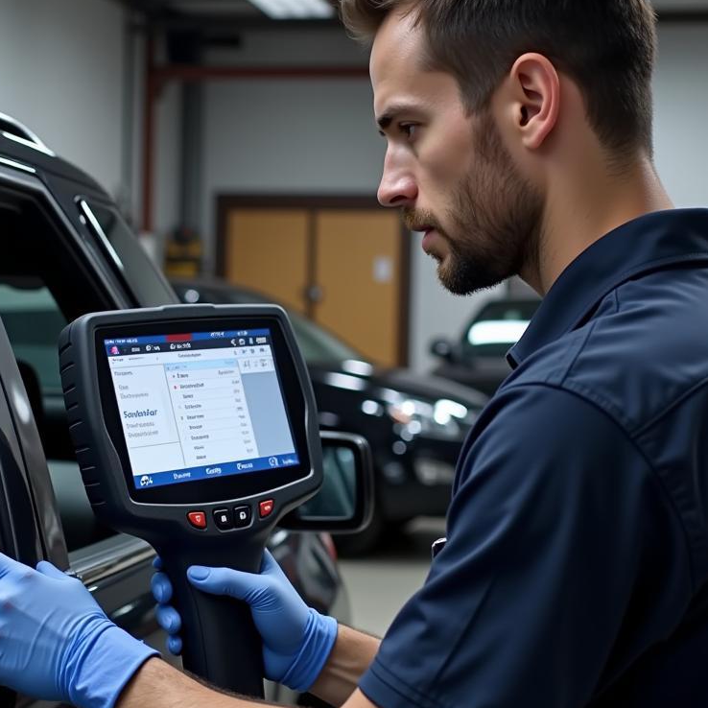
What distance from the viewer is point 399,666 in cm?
103

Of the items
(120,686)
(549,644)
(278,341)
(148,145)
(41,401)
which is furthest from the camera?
(148,145)

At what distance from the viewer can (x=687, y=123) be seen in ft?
40.6

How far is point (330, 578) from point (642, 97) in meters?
1.26

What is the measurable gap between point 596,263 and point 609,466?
0.27m

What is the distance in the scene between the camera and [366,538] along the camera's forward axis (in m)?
6.67

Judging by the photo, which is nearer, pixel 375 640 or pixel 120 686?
pixel 120 686

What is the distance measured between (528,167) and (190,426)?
46cm

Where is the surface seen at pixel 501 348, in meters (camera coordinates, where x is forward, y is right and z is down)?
(9.16, 1.05, -0.04)

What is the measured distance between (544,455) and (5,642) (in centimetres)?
54

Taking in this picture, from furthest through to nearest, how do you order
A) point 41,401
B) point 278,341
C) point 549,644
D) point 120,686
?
point 41,401 → point 278,341 → point 120,686 → point 549,644

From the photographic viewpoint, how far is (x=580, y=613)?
1000 millimetres

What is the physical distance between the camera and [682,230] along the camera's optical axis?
1191 mm

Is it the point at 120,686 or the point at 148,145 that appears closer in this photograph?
the point at 120,686

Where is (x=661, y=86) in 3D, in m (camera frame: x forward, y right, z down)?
(12.51, 2.97, -2.58)

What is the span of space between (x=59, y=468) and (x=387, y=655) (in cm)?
135

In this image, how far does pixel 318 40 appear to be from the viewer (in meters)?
13.2

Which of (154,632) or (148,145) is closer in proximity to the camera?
(154,632)

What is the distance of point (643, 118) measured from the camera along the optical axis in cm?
127

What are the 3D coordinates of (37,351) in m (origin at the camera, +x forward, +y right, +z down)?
(2.55, -0.63, 0.00)

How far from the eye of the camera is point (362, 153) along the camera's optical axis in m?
13.2

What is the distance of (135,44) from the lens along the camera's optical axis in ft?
40.5

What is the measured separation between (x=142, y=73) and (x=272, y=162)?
5.54 ft
